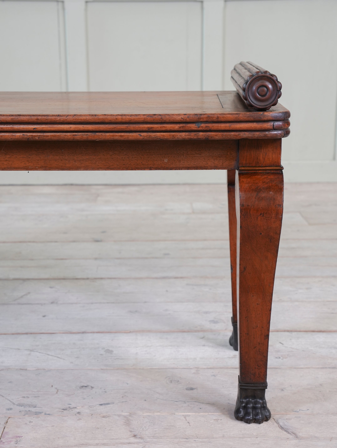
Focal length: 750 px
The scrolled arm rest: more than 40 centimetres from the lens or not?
yes
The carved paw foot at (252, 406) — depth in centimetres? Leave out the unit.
119.2
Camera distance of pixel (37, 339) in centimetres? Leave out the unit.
146.3
